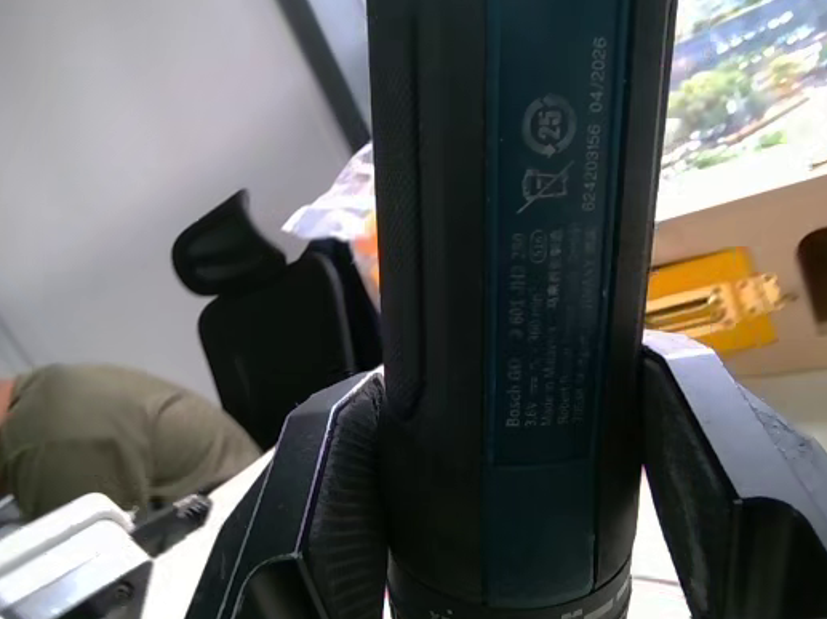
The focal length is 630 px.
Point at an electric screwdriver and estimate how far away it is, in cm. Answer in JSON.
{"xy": [520, 75], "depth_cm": 6.2}
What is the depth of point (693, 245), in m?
0.359
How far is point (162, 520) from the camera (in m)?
0.188
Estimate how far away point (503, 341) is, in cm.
7.0
